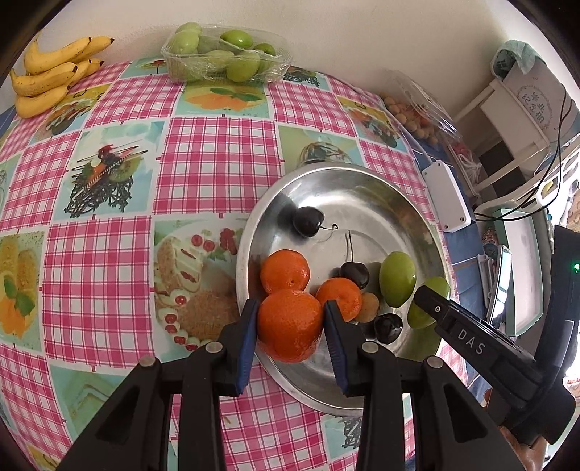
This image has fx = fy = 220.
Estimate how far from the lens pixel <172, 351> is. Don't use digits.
thirteen centimetres
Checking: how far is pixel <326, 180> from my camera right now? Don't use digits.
twenty centimetres
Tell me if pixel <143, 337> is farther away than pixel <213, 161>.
no
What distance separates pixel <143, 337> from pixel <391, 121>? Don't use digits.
fifty centimetres
